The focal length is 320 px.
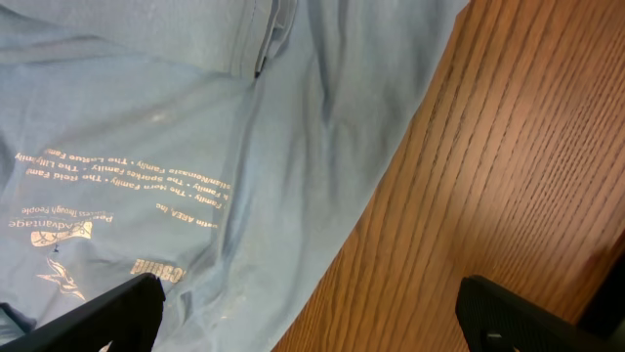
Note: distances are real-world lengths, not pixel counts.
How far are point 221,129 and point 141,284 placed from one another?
154 millimetres

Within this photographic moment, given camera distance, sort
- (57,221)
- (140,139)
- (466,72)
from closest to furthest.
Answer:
(466,72) → (140,139) → (57,221)

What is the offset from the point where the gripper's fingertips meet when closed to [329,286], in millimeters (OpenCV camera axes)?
(17, 59, 170)

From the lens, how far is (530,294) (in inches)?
10.06

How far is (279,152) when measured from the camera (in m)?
0.23

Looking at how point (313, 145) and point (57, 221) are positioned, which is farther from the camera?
point (57, 221)

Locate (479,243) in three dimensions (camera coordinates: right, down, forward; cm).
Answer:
(13.2, 5.3, 24.4)

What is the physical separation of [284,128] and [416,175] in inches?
3.95

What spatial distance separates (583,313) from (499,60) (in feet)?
0.69

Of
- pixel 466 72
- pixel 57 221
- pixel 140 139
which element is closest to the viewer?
pixel 466 72

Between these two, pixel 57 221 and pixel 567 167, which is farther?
pixel 57 221

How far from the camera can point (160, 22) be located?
0.20 metres

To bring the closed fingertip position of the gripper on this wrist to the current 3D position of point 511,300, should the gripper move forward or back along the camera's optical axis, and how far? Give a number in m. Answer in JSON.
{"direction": "back", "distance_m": 0.022}

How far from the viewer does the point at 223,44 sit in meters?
0.21

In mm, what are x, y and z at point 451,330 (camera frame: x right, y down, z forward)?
(123, 134, 272)

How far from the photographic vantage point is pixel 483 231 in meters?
0.24

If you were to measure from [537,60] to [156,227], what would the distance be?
0.30 meters

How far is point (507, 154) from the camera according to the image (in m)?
0.22

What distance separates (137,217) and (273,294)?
128 mm

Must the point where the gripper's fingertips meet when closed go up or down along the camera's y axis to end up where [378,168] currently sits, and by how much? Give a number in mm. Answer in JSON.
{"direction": "up", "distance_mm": 39}

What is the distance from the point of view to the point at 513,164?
22.2 centimetres

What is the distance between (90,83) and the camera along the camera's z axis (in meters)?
0.22

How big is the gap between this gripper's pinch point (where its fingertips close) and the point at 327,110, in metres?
0.14

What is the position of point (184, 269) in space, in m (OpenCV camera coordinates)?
(-0.106, 0.079, 0.265)

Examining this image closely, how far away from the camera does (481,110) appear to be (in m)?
0.21

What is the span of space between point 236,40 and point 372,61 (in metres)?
0.09

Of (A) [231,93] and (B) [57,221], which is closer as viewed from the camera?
(A) [231,93]
